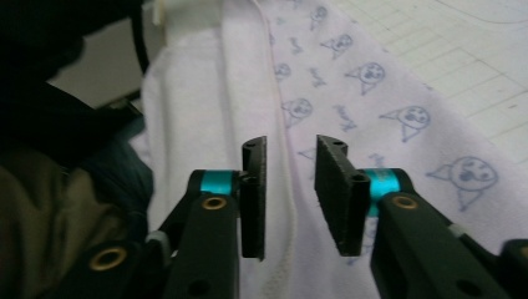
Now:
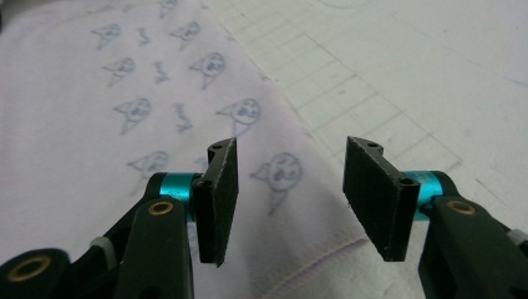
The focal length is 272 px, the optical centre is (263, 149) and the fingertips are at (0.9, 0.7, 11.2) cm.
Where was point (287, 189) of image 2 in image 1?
[482, 189]
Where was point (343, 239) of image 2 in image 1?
out of view
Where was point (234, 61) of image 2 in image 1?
[395, 71]
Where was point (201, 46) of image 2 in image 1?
[355, 56]
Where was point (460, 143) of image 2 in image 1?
out of view
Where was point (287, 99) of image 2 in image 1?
[457, 108]
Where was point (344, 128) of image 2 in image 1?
[519, 141]
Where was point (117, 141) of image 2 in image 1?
[285, 133]
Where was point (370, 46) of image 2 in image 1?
out of view
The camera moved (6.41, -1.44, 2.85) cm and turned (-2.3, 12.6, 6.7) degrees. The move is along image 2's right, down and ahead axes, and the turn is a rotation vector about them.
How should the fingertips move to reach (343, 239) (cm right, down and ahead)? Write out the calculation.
Same point in image 1: out of view, so can't triangulate
Depth ≈ 11.9 cm
Right of the camera = (x − centre x) × depth ÷ focal length = (343 − 263) × 11.9 ÷ 272 = 3.5 cm
Down from the camera = (y − centre y) × depth ÷ focal length = (239 − 149) × 11.9 ÷ 272 = 3.9 cm
Offset = (right, down, depth) − fingertips = (3.5, 3.9, 11.9) − (0.9, 0.7, 11.2) = (2.6, 3.2, 0.7) cm
Between the fingers? no
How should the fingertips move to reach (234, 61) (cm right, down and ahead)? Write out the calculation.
Same point in image 1: (395, 71)
Lens distortion: small
Corrected for the turn = (395, 71) rotated by (2.3, -12.6, -6.7) degrees = (319, 55)
Parallax in x = 319 − 234 = 85 px
Pixels from centre = 319 − 263 = 56 px
Depth = (focal length × move right − pixels from centre × move ahead) ÷ parallax = (272 × 6.41 − 56 × 2.85) ÷ 85 = (1743.52 − 159.6) ÷ 85 = 1583.92 ÷ 85 = 18.6 cm
Right of the camera = (x − centre x) × depth ÷ focal length = (234 − 263) × 18.6 ÷ 272 = -2.0 cm
Down from the camera = (y − centre y) × depth ÷ focal length = (61 − 149) × 18.6 ÷ 272 = -6.0 cm
Offset = (right, down, depth) − fingertips = (-2.0, -6.0, 18.6) − (0.9, 0.7, 11.2) = (-2.9, -6.7, 7.4) cm
Between the fingers? no
